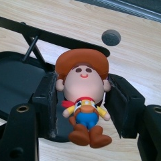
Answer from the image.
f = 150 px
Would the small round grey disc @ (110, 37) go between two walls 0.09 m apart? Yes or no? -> yes
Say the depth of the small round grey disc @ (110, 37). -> 384 mm
